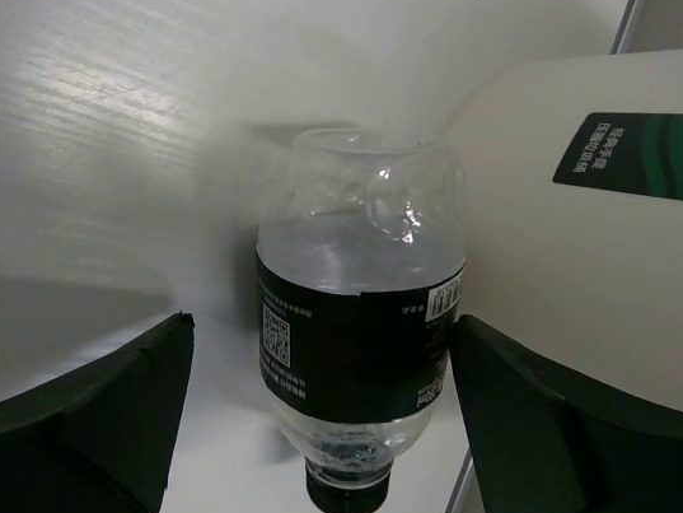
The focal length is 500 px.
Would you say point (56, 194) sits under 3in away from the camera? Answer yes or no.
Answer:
no
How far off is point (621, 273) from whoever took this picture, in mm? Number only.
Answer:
142
